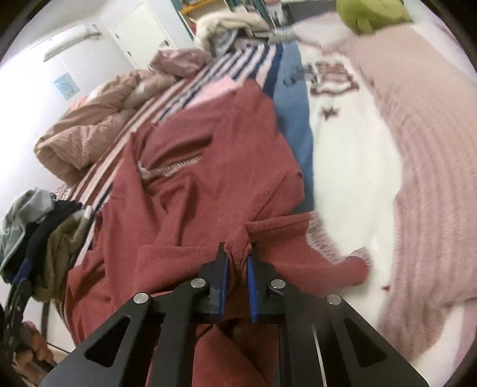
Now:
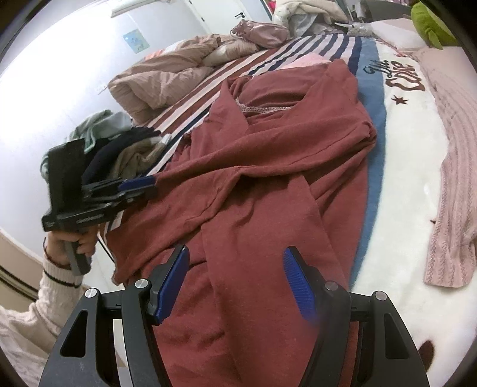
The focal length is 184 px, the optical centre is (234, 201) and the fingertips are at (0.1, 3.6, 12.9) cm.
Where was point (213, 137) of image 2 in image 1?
[119, 218]
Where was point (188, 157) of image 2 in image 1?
[101, 247]
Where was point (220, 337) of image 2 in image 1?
out of view
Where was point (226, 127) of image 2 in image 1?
[128, 204]
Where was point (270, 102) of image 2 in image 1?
[173, 158]
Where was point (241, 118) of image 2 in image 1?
[140, 191]
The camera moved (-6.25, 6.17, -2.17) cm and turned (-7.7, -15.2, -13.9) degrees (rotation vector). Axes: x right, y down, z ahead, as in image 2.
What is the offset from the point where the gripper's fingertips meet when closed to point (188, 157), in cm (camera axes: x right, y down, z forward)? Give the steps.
In image 1: (101, 247)
Lens distortion: too large to triangulate
Depth by eye ≈ 28.4 cm
Right of the camera ≈ -7.3 cm
Down from the camera ≈ -7.0 cm
Offset = (right, down, depth) − fingertips = (-7.3, -7.0, 28.4) − (0.1, 3.6, 12.9) = (-7.4, -10.6, 15.5) cm
Would the fingertips close on that exact spot? no
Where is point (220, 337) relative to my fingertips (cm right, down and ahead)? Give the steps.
In image 1: out of view, so can't triangulate
Depth by eye ≈ 12.7 cm
Right of the camera ≈ -1.2 cm
Down from the camera ≈ 11.8 cm
Offset = (right, down, depth) − fingertips = (-1.2, 11.8, 12.7) − (0.1, 3.6, 12.9) = (-1.3, 8.2, -0.2) cm
Would the fingertips close on that exact spot? no
